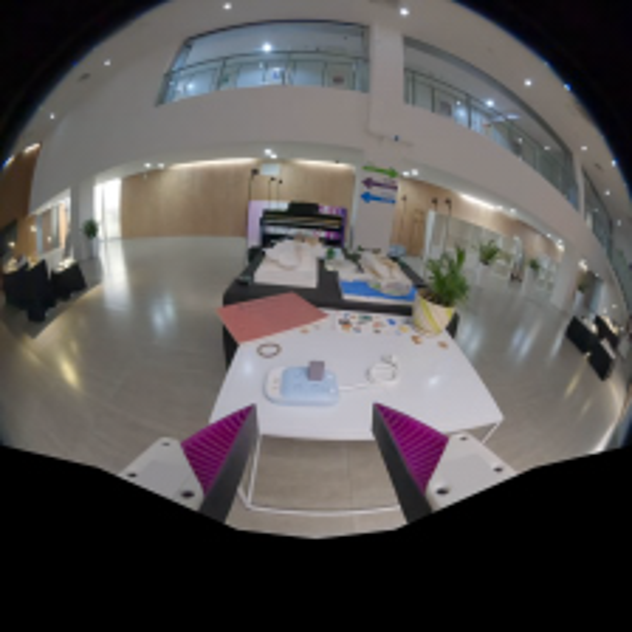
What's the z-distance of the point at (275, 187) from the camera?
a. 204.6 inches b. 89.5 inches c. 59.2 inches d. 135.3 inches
a.
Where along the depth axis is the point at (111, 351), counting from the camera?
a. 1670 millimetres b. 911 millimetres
a.
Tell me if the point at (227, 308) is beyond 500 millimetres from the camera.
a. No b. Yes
b.
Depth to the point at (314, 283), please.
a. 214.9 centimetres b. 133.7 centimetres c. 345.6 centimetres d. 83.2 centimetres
b.
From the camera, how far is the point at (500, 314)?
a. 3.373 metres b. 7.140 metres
a.
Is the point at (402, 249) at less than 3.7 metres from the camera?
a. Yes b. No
b.
